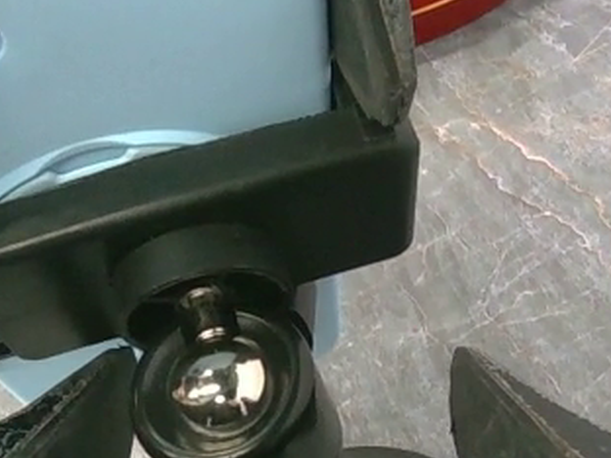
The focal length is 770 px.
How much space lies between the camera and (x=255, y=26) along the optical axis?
97 mm

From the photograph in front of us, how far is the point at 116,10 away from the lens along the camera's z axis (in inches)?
3.51

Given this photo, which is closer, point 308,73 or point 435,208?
point 308,73

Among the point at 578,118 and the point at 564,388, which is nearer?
the point at 564,388

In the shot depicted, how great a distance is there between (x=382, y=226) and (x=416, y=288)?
0.204 m

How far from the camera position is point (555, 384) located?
0.913 feet

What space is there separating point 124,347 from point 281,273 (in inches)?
1.92

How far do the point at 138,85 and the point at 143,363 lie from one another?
39 millimetres

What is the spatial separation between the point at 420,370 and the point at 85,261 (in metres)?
0.208

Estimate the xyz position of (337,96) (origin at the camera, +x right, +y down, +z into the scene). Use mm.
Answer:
(5, -19, 112)

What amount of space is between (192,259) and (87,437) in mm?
34

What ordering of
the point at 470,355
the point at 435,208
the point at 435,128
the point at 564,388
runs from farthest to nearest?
1. the point at 435,128
2. the point at 435,208
3. the point at 564,388
4. the point at 470,355

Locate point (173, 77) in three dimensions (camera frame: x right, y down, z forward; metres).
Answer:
(-0.017, -0.019, 0.099)

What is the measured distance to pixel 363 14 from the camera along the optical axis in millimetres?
93

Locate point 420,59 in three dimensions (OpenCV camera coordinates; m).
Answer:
(0.060, -0.088, 0.404)

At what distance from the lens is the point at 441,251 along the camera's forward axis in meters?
0.326

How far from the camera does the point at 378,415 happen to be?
0.931ft

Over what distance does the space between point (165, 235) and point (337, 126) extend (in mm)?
28

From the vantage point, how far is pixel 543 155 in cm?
34.8

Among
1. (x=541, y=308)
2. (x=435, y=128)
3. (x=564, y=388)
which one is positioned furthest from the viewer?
(x=435, y=128)

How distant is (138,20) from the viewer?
91 mm

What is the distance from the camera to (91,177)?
10.5 cm

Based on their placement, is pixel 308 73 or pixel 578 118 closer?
pixel 308 73
